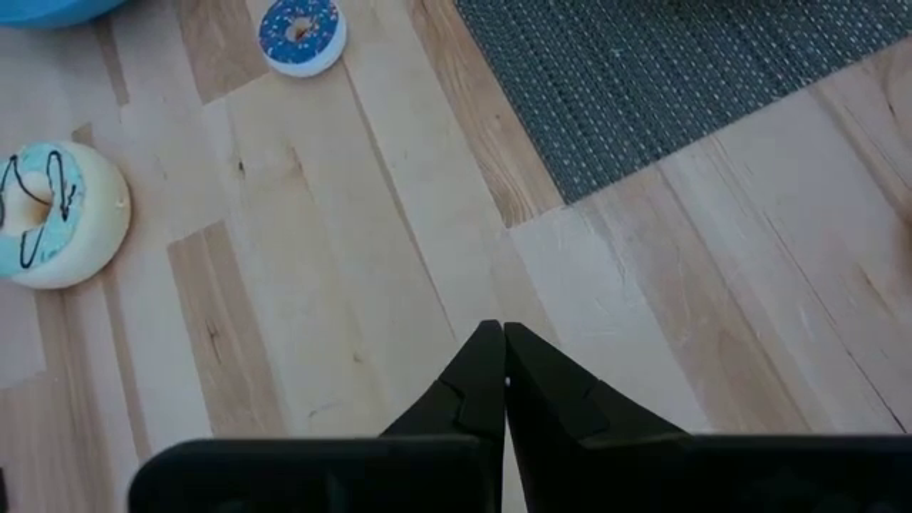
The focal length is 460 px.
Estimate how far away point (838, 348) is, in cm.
19.4
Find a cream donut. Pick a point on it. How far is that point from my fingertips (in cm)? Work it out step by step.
Where the fingertips would meet: at (501, 338), depth ≈ 10.9 cm
Cream donut: at (64, 193), depth ≈ 24.2 cm
Forward = object depth - fingertip depth = 24.2 - 10.9 = 13.3 cm
Right of the fingertips ≈ -21.8 cm
Down from the fingertips ≈ -5.4 cm
Distance = √(forward² + right² + down²) = √(13.3² + (-21.8)² + (-5.4)²) = 26.1 cm
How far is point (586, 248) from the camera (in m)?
0.219
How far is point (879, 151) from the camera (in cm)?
20.6
